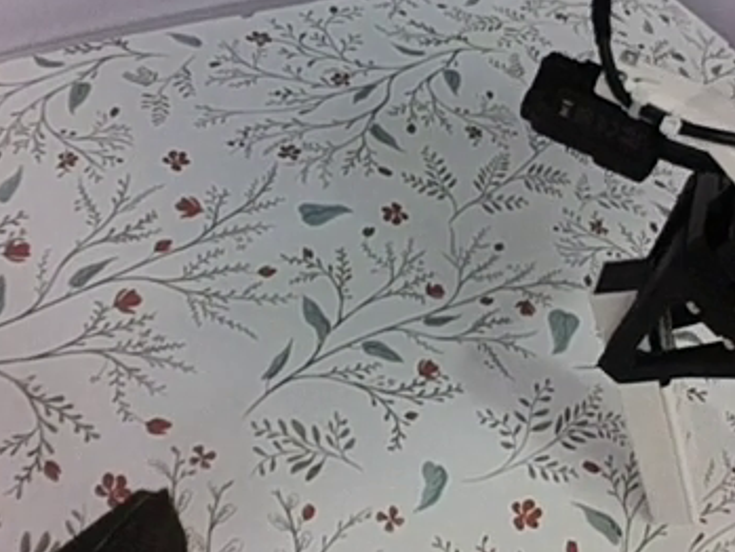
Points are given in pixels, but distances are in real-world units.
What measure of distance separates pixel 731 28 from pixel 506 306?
55.5cm

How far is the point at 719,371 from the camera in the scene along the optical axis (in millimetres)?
255

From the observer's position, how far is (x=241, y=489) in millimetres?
328

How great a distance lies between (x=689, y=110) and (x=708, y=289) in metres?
0.062

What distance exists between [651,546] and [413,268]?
0.208m

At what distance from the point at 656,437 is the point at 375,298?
17.2 centimetres

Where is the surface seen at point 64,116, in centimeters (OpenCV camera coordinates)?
(-20.5, -9.9, 44.6)

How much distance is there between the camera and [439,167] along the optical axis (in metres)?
0.482

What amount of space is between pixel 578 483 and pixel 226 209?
0.253 metres

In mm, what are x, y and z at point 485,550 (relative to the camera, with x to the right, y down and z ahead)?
(53, 134, 328)

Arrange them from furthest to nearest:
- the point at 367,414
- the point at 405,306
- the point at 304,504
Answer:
the point at 405,306
the point at 367,414
the point at 304,504

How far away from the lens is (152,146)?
0.445 meters

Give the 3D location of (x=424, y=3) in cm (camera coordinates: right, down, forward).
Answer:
(4.7, -24.3, 60.8)

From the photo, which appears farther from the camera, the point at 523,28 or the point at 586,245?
the point at 523,28

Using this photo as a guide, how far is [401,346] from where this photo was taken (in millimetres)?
391

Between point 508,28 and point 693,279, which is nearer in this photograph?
point 693,279

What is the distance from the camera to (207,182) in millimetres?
436

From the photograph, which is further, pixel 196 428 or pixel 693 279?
pixel 196 428

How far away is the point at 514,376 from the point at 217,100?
0.889 ft

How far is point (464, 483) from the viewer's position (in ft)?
1.144

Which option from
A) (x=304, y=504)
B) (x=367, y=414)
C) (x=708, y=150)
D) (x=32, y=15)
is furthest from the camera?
(x=32, y=15)

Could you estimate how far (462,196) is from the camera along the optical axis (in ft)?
1.536

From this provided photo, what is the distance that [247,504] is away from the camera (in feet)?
1.065
